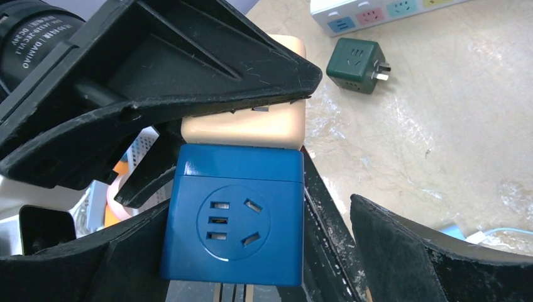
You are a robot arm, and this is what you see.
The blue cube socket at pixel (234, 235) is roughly 0.056 m across.
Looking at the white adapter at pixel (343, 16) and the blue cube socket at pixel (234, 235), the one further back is the white adapter.
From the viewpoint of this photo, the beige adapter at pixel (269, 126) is 0.120 m away.
